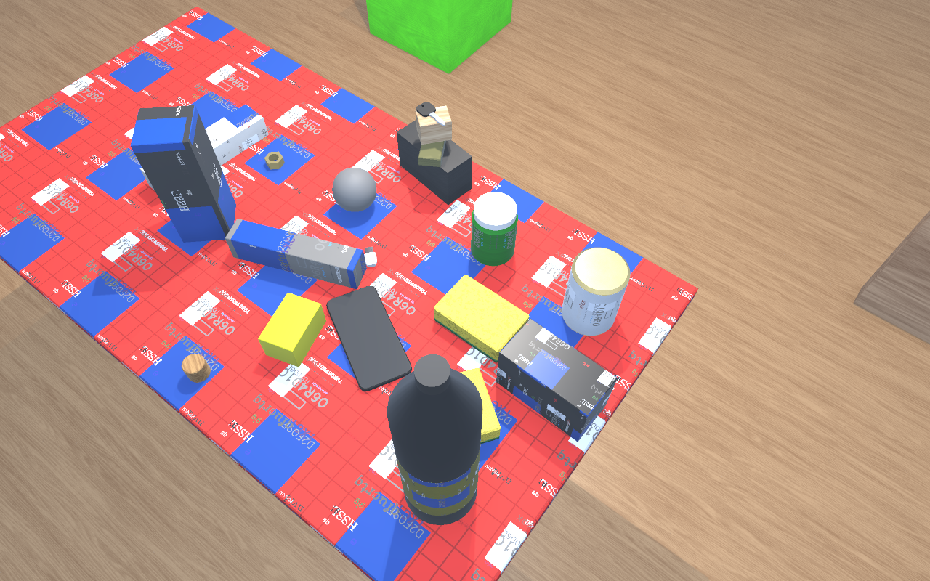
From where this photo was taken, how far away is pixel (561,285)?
38.9 inches.
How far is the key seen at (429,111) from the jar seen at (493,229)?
8.2 inches.
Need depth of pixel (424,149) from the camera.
39.8 inches.
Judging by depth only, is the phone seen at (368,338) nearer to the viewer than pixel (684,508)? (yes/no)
Yes.
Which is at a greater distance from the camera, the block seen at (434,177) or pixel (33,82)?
Pixel (33,82).
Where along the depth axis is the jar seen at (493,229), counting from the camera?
36.7 inches.
